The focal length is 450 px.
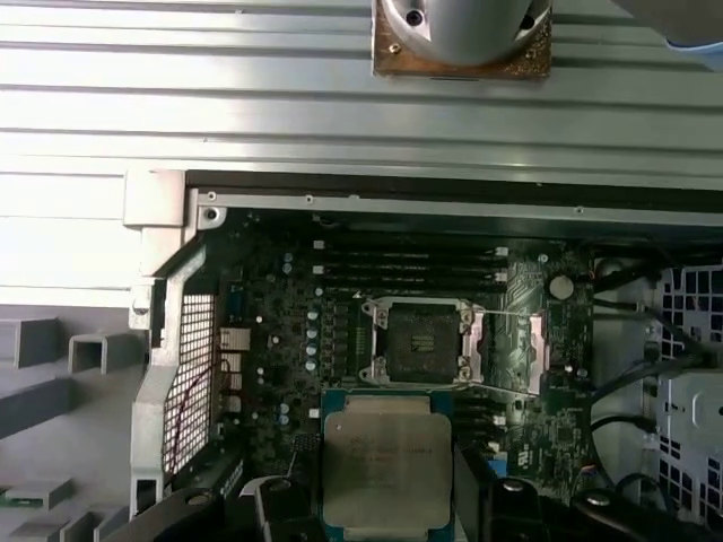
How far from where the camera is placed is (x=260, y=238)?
371 millimetres

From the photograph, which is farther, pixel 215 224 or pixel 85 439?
pixel 85 439

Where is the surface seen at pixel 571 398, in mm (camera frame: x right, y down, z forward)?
(177, 102, 372)

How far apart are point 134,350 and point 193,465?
0.137m

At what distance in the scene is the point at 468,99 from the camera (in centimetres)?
40.2

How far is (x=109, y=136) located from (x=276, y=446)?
0.312 metres

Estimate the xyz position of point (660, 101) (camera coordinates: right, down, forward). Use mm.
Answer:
(273, -159, 402)

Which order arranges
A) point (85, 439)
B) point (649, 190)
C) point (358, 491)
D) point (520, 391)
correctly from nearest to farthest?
point (358, 491)
point (649, 190)
point (520, 391)
point (85, 439)

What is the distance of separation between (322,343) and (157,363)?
0.509 ft

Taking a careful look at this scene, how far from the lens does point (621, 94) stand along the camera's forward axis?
1.321 ft

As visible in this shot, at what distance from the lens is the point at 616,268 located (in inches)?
15.27

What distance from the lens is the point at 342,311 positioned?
1.203ft

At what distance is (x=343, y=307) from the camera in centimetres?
36.7

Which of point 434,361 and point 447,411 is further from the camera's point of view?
point 434,361

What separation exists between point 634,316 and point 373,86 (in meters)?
0.307

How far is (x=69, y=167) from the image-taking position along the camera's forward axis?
400mm

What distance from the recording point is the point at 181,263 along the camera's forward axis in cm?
23.9

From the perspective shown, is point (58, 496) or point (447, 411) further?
point (58, 496)

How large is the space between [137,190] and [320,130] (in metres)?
0.209

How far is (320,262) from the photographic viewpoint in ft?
1.206

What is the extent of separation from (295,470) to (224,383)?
249mm

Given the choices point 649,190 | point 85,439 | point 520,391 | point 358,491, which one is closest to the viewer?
point 358,491

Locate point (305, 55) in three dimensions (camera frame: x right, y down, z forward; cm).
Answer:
(-4.9, -19.9, 40.3)
